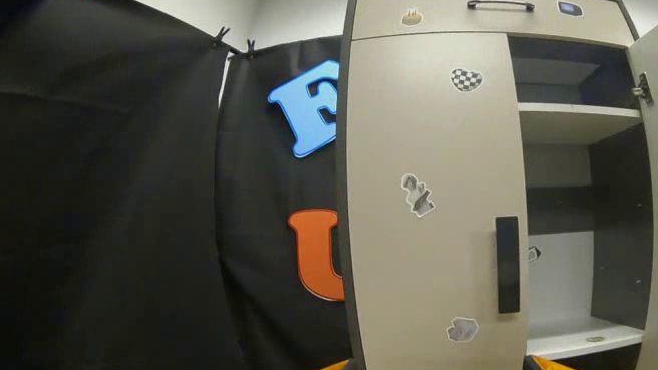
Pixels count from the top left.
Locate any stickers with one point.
<418, 195>
